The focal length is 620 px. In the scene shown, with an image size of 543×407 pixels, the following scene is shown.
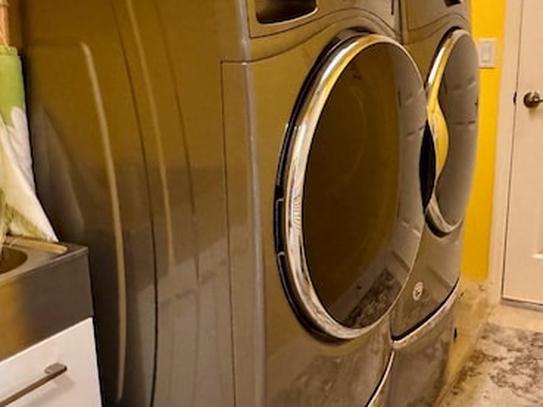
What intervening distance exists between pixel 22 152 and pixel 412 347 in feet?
3.74

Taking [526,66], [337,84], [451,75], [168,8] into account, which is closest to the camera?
[168,8]

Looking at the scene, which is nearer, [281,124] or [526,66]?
[281,124]

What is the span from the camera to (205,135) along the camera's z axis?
940 mm

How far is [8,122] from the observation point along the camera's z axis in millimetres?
1101

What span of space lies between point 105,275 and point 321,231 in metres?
0.40

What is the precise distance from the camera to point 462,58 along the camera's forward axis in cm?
179

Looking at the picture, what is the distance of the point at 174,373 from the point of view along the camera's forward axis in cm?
110

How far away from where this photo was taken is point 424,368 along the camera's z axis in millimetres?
1826

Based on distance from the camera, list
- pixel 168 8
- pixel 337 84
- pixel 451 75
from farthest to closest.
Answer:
pixel 451 75, pixel 337 84, pixel 168 8

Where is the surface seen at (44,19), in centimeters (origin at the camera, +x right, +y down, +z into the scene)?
(-38, -31, 107)

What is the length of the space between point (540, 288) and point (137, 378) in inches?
83.3

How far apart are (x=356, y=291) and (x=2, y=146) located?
0.72 metres

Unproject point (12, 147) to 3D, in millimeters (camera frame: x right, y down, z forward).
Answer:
(-451, -98, 1109)

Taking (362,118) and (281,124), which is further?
(362,118)

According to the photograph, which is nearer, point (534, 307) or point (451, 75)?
point (451, 75)

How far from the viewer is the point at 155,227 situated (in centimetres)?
104

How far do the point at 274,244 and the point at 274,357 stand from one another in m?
0.19

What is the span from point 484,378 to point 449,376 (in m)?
0.13

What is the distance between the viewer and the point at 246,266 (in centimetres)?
96

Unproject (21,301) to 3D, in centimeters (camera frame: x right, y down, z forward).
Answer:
(-36, 14, 91)

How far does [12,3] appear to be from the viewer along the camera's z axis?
109 centimetres

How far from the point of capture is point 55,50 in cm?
107
